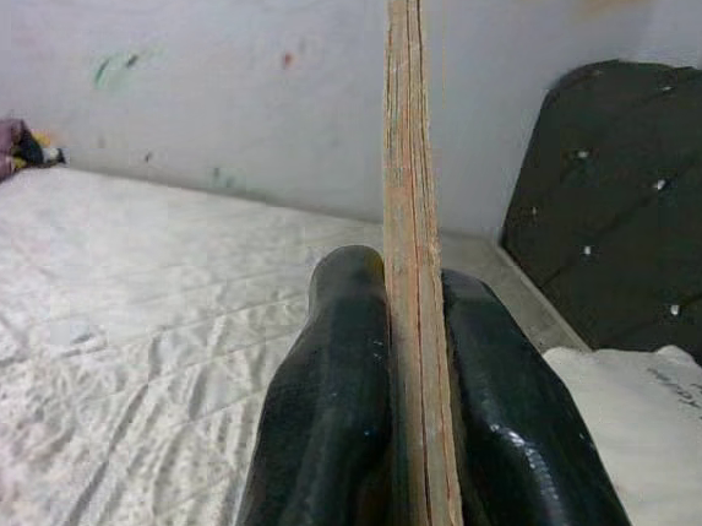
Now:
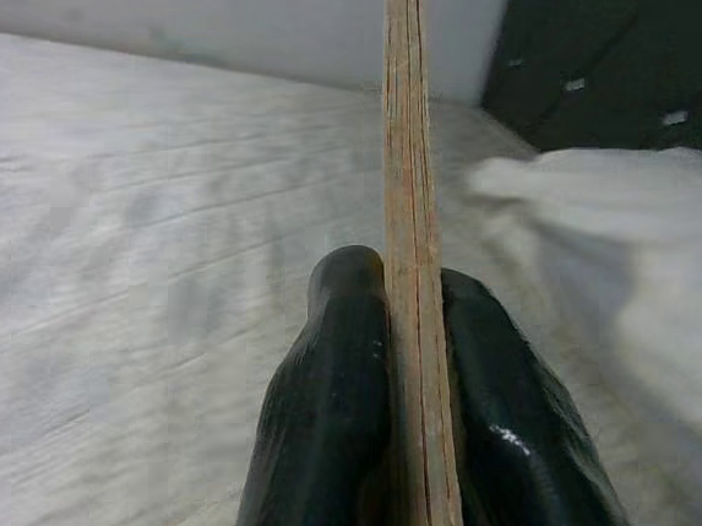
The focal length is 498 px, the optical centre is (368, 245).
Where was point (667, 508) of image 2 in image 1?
out of view
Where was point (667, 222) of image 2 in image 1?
[639, 471]
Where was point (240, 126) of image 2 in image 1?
[282, 284]
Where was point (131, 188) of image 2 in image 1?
[191, 374]
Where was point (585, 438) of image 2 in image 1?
on the gripper
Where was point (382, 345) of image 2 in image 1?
on the gripper
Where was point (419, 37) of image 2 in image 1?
on the gripper
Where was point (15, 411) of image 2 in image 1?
out of view
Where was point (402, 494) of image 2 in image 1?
on the gripper
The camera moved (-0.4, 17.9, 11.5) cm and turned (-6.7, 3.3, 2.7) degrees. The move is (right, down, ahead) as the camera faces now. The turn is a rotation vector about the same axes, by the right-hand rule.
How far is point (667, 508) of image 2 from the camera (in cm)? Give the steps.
Match in image 1: out of view, so can't triangulate
Depth by eye: about 33.9 cm
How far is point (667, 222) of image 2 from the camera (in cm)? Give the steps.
Match in image 1: (639, 471)
Lens distortion: small
Without the rotation = (639, 471) rotated by (6.7, -3.3, -2.7) degrees = (601, 388)
Parallax in y = 388 - 222 = 166 px
Pixels from centre = 388 - 245 = 143 px
Depth = (focal length * move down - pixels from centre * move ahead) / parallax = (498 * 17.9 - 143 * 11.5) / 166 = (8914.2 - 1644.5) / 166 = 7269.7 / 166 = 43.8 cm
